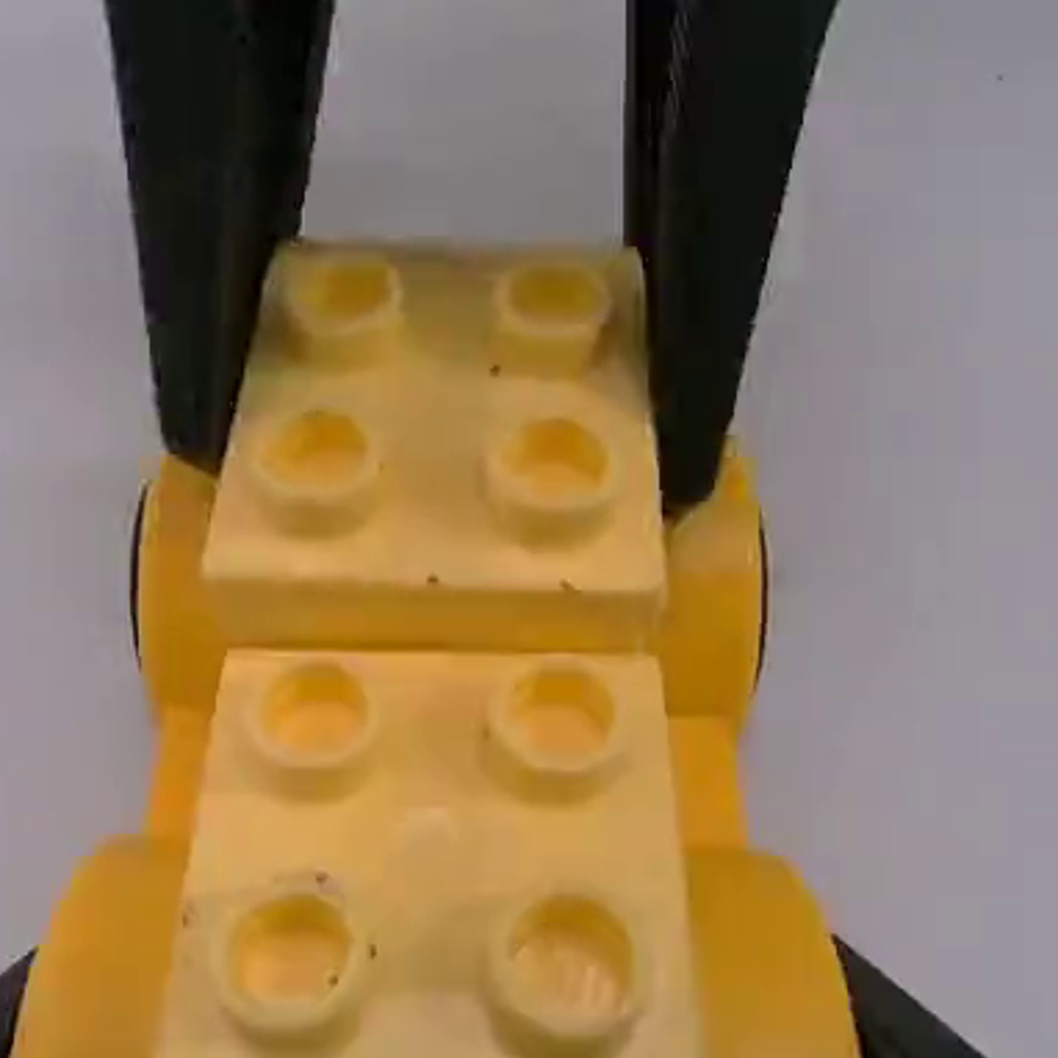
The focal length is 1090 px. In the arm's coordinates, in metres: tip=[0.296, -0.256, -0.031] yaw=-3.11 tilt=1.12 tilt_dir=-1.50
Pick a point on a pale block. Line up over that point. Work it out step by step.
Pale block: pixel (433, 452)
Where the gripper would land: (433, 993)
Gap right in the image ≈ 0.004 m
Gap up in the image ≈ 0.025 m
Image right, in the arm's axes = (cos(yaw), sin(yaw)) = (cos(-3.11), sin(-3.11)) = (-1.000, -0.032)
Image up, in the arm's axes = (-sin(yaw), cos(yaw)) = (0.032, -1.000)
Move = gap right × image right + gap up × image up = 0.004 × (-1.000, -0.032) + 0.025 × (0.032, -1.000) = (-0.003, -0.025) m
Target = tip + move = (0.296, -0.256) + (-0.003, -0.025) = (0.293, -0.281) m
Length of the move = √((-0.003)² + (-0.025)²) = 0.025 m
Lined up to begin with (within 0.02 m)? 0.025 ≥ 0.02, so no
